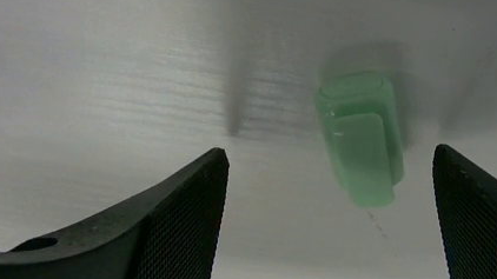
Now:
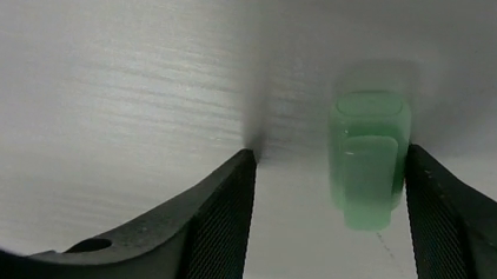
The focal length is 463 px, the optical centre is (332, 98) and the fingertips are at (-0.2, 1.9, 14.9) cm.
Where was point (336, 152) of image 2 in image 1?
[325, 133]
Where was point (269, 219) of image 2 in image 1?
[260, 201]
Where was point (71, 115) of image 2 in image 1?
[69, 102]
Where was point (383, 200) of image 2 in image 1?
[377, 179]
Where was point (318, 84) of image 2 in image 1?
[305, 66]
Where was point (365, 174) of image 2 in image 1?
[355, 153]
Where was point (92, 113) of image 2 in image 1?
[88, 99]
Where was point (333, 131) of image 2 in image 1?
[321, 112]
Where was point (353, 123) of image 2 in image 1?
[338, 104]
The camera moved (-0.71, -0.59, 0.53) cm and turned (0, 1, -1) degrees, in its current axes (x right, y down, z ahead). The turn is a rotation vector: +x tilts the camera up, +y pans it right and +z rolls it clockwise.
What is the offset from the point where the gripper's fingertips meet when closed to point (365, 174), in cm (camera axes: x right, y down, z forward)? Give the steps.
Match in image 1: (355, 153)
Lens distortion: small
Corrected for the turn = (355, 153) rotated by (0, -1, 1) degrees = (346, 153)
Shift in y = 153 − 174 = -21 px
Pixels from centre = 153 − 98 = 55 px
Depth = (focal length × move down − pixels from centre × move ahead) ÷ shift = (463 × (-0.59) − 55 × 0.53) ÷ (-21) = (-273.17 − 29.15) ÷ (-21) = -302.32 ÷ (-21) = 14.4 cm
Right of the camera = (x − centre x) × depth ÷ focal length = (365 − 332) × 14.4 ÷ 463 = 1.0 cm
Down from the camera = (y − centre y) × depth ÷ focal length = (174 − 98) × 14.4 ÷ 463 = 2.4 cm
From the fingertips = (right, down, depth) − fingertips = (1.0, 2.4, 14.4) − (-0.2, 1.9, 14.9) = (1.2, 0.5, -0.5) cm
If I closed now, would that point be between the fingertips? yes
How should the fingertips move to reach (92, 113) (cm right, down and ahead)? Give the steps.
Match in image 1: (88, 99)
Lens distortion: small, but the parallax is too slight for a reliable depth
Depth ≈ 13.9 cm
Right of the camera = (x − centre x) × depth ÷ focal length = (92 − 332) × 13.9 ÷ 463 = -7.2 cm
Down from the camera = (y − centre y) × depth ÷ focal length = (113 − 98) × 13.9 ÷ 463 = 0.5 cm
From the fingertips = (right, down, depth) − fingertips = (-7.2, 0.5, 13.9) − (-0.2, 1.9, 14.9) = (-7.0, -1.4, -1.0) cm
If I closed now, would that point be between the fingertips? no
